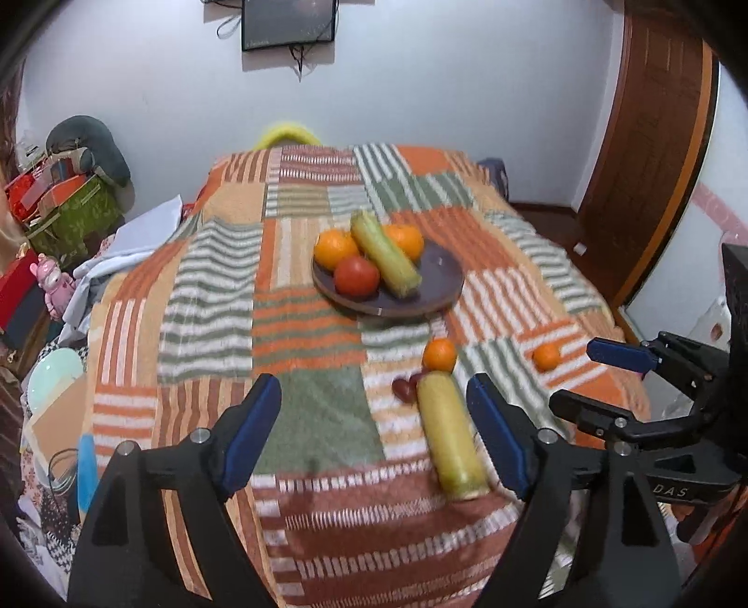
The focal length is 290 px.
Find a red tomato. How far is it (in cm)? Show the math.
Location: (356, 276)
Endpoints: (333, 281), (380, 274)
Apparent size = √((380 - 333)² + (281 - 274)²) = 48 px
Actual size ≈ 5.1 cm
Depth = focal length × actual size / apparent size = 290 × 5.1 / 48 = 30.8 cm
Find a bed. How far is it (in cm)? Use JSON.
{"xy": [210, 290], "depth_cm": 31.5}
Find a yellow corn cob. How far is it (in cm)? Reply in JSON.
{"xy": [451, 440], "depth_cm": 19.4}
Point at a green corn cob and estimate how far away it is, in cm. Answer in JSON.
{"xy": [385, 260], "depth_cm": 31.5}
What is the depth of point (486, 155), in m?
1.457
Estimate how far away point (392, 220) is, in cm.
48.5
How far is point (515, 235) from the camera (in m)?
0.472
